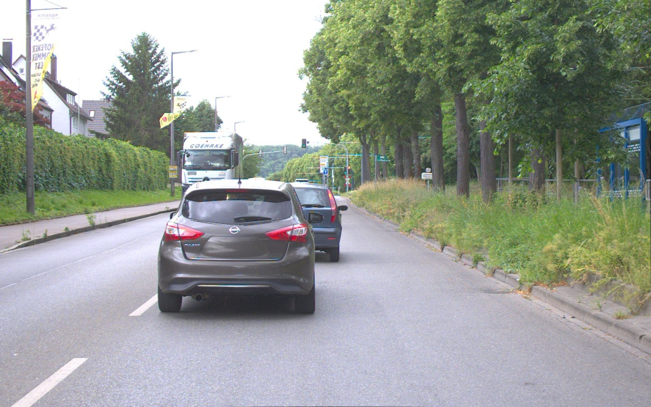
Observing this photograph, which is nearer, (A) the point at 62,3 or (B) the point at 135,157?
(A) the point at 62,3

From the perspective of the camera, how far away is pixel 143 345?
35.3 ft

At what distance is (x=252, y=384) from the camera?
8.85 m

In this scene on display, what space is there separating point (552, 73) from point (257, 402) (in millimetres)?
15843

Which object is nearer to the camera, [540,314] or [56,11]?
[540,314]

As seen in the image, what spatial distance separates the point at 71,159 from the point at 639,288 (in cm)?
4539

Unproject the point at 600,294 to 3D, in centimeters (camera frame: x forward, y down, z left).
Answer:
(1363, 111, -325)

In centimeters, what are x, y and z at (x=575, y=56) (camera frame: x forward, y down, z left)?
(2203, -268, -479)

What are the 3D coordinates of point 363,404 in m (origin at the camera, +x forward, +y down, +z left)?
(8.14, 1.43, -0.28)

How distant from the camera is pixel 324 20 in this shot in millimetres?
59467

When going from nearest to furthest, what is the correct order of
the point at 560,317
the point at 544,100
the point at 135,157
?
1. the point at 560,317
2. the point at 544,100
3. the point at 135,157

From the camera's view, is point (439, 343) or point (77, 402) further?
point (439, 343)

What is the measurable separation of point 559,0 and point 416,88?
24.3 m

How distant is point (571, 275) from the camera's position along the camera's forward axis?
15.8 m

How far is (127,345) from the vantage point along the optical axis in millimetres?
10799

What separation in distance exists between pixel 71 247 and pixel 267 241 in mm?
16249

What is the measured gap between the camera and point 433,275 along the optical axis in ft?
63.4

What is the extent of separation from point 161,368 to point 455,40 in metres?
21.2

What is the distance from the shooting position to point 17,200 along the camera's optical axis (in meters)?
42.3

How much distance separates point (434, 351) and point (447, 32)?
19.7 metres

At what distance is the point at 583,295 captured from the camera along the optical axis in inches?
577

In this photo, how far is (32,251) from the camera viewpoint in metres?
26.3

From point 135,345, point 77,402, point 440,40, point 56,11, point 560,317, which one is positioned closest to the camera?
point 77,402
